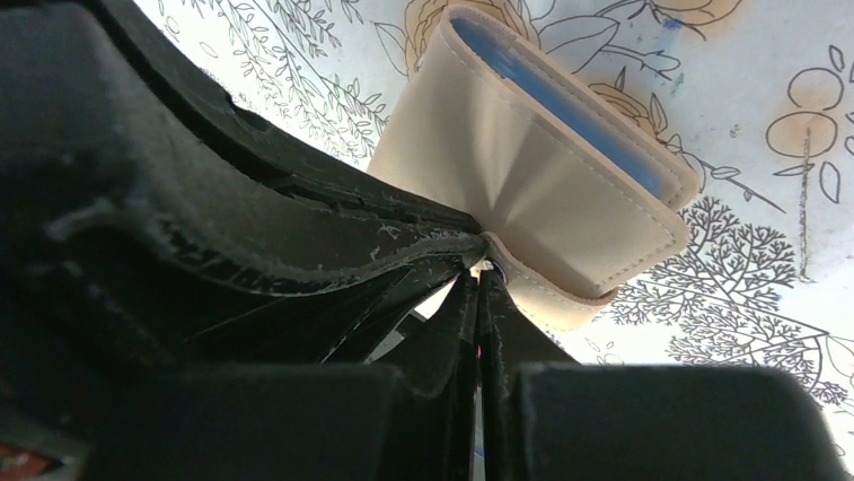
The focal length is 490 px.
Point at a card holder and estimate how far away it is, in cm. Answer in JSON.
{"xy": [507, 143], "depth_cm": 11.9}
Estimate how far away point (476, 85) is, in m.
0.12
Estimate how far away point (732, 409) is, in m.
0.03
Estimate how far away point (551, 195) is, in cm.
12.3
